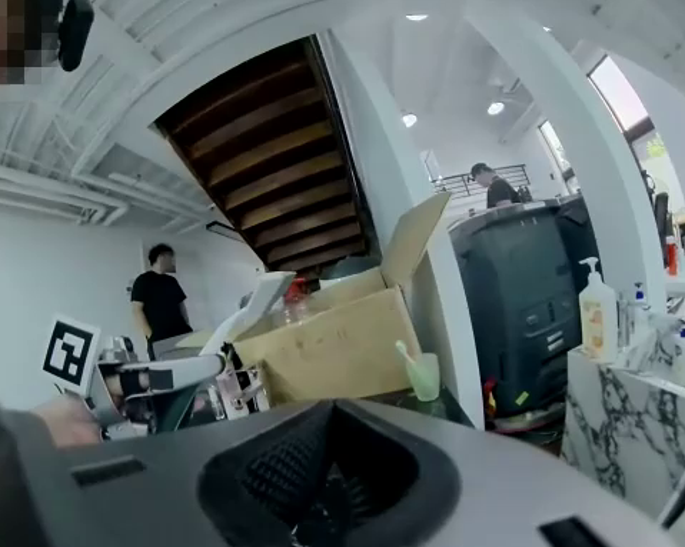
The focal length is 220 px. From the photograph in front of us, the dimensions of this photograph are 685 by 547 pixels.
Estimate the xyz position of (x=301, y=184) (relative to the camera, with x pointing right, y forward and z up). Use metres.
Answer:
(-0.383, 1.944, 0.840)

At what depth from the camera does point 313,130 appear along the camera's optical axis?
5.217 feet

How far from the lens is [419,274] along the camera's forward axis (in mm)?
951

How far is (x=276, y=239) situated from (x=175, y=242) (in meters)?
1.723

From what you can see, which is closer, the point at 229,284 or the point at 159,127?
the point at 159,127

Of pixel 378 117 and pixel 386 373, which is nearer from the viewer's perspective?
pixel 386 373

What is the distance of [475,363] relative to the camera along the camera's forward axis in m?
0.694

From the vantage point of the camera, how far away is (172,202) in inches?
79.17

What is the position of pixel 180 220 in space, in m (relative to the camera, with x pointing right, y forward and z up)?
(-2.177, 2.472, 0.759)

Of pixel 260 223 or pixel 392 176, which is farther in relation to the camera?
pixel 260 223

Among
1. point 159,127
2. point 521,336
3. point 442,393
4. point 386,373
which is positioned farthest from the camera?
point 159,127

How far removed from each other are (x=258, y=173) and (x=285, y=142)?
0.383 metres

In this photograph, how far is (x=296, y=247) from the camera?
2.552 m

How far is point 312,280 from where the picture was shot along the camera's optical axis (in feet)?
9.182

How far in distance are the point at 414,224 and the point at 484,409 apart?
0.898 meters

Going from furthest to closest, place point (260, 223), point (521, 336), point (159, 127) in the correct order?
1. point (260, 223)
2. point (159, 127)
3. point (521, 336)

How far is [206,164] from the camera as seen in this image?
160.9 cm

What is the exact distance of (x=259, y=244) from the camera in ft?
7.708

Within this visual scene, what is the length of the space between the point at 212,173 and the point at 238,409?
77.28 inches

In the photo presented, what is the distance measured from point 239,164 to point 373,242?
1.701 metres

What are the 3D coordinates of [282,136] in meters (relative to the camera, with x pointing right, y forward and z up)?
(-0.487, 1.615, 1.156)

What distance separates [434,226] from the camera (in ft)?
1.577

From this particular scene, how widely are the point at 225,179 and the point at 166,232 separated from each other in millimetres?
1676
